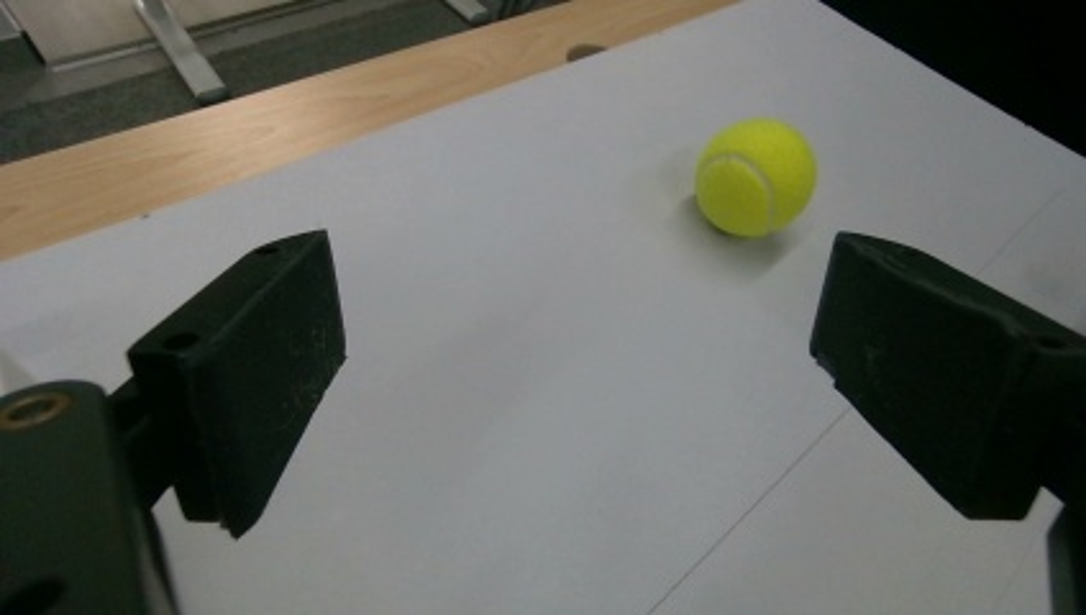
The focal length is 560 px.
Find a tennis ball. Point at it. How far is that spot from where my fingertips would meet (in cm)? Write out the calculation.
Where the fingertips would meet: pixel (567, 283), depth ~ 10.8 cm
Tennis ball: pixel (756, 162), depth ~ 29.5 cm
Ahead = object depth - fingertip depth = 29.5 - 10.8 = 18.7 cm
Right of the fingertips ~ 10.9 cm
Down from the fingertips ~ -7.3 cm
Total distance = sqrt(ahead**2 + right**2 + down**2) = sqrt(18.7**2 + 10.9**2 + (-7.3)**2) = 22.8 cm
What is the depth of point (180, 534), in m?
0.210
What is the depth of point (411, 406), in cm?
25.2
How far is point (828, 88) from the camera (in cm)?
45.7
